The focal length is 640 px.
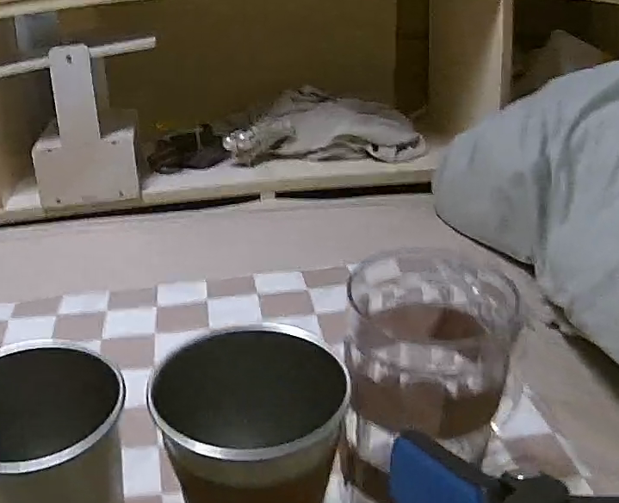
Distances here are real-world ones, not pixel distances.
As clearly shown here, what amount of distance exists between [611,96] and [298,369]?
20.55 inches

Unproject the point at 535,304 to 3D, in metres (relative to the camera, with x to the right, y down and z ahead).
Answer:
(0.242, 0.053, 0.654)

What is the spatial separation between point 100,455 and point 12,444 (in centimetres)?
7.1

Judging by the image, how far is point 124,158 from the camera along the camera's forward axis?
0.765m

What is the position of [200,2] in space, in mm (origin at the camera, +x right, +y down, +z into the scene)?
(-160, -393, 945)

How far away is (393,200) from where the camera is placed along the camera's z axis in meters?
0.851

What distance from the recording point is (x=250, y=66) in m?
1.003

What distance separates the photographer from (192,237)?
712 mm

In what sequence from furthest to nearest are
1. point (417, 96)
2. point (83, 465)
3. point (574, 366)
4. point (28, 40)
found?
1. point (417, 96)
2. point (28, 40)
3. point (574, 366)
4. point (83, 465)

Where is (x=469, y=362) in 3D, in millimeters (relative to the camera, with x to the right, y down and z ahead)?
(66, 44, 252)

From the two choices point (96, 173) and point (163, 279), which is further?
point (96, 173)

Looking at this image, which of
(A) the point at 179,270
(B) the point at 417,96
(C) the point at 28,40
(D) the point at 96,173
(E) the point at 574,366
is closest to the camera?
(E) the point at 574,366

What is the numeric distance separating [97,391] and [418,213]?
0.602m

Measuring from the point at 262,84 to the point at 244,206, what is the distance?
0.965ft

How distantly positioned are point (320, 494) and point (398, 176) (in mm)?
653

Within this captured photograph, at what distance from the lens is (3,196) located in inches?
30.06

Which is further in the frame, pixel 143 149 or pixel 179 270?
pixel 143 149

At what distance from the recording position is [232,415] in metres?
0.298

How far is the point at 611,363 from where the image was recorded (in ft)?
1.870

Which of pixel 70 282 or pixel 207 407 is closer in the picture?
pixel 207 407

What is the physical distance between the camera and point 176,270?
0.633 meters

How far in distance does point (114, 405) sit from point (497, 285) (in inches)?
7.07

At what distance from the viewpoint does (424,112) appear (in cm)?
109.5
